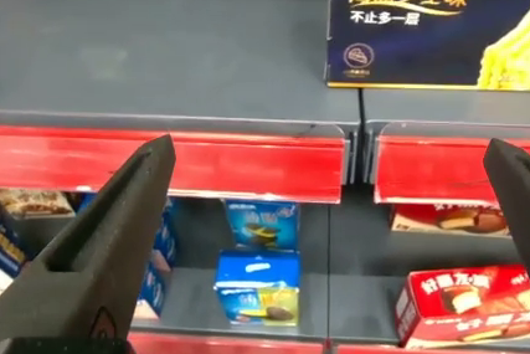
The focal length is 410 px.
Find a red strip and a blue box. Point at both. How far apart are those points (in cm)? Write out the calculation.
Red strip: pixel (232, 164), depth ≈ 23.7 cm
Blue box: pixel (257, 282), depth ≈ 46.1 cm
Difference in the image plane ≈ 13.6 cm
Depth difference = 46.1 − 23.7 = 22.4 cm
Straight-line distance = √(difference in the image plane² + depth difference²) = √(13.6² + 22.4²) = 26.2 cm
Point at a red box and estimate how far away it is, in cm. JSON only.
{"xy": [463, 306], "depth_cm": 46.0}
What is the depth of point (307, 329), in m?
0.55
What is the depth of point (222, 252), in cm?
48.1
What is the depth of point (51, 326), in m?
0.07
